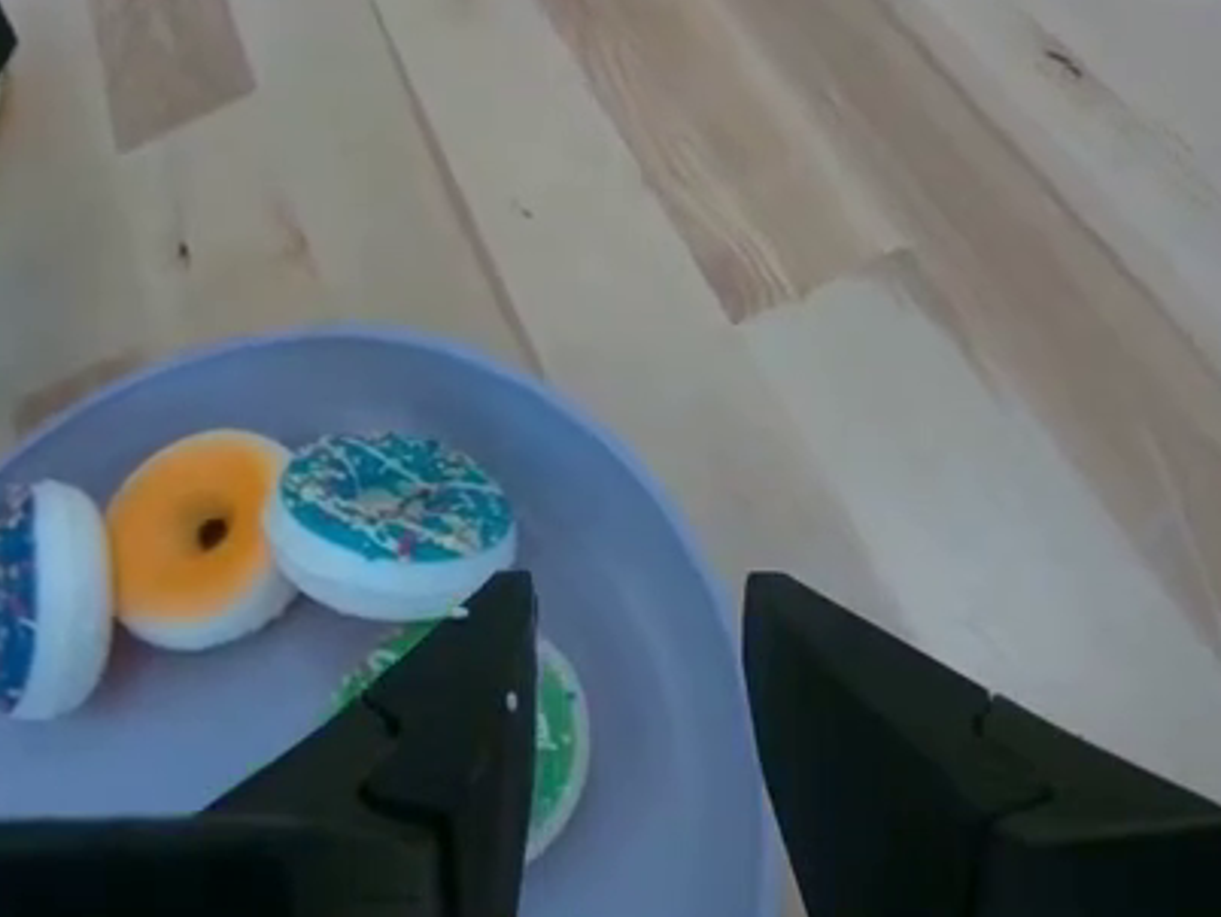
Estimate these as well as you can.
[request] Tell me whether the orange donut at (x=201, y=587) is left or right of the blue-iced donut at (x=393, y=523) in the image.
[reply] Left.
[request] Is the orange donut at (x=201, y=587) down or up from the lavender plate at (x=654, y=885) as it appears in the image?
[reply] Up.
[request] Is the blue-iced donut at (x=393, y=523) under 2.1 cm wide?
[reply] No.
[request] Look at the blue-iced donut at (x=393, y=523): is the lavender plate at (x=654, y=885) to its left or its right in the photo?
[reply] Right.
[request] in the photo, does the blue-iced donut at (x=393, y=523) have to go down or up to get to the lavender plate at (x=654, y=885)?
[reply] Down.
